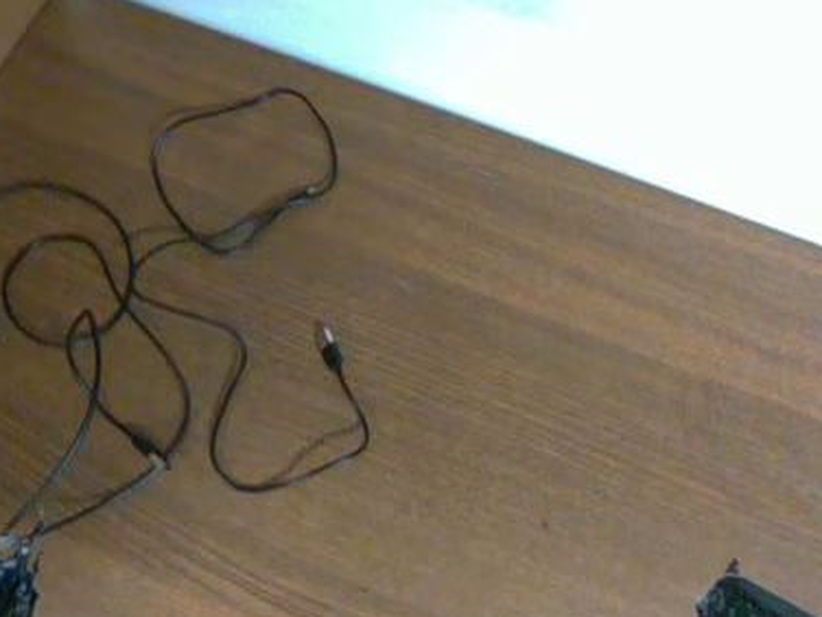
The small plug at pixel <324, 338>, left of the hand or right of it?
Left for the small plug at pixel <324, 338>.
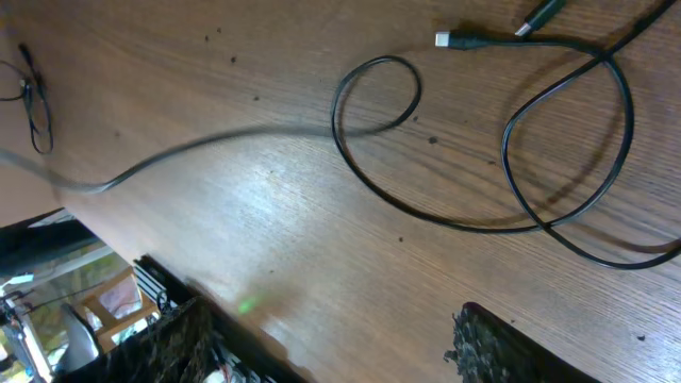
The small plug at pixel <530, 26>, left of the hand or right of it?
Right for the small plug at pixel <530, 26>.
